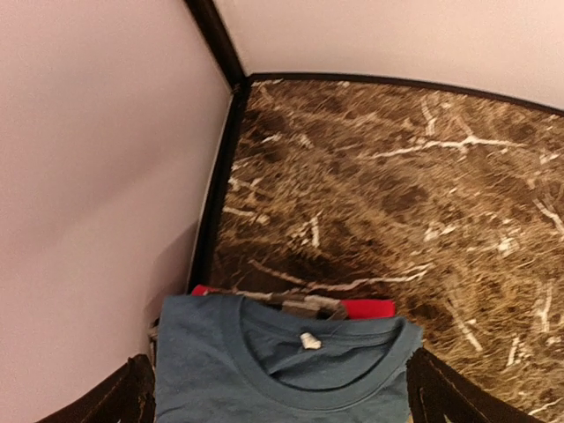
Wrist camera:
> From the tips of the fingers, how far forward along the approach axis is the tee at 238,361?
11.6 cm
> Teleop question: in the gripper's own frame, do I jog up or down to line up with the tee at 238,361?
down
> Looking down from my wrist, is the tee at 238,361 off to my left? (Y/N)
Y
